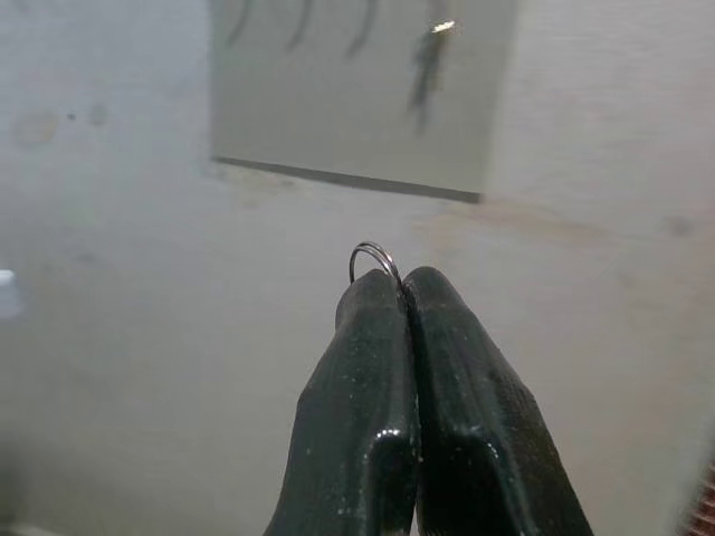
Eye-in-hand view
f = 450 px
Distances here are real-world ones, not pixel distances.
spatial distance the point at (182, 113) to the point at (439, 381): 513 millimetres
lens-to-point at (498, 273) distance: 456 millimetres
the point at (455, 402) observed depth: 61 millimetres
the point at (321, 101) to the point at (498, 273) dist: 245 millimetres
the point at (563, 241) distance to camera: 430 millimetres
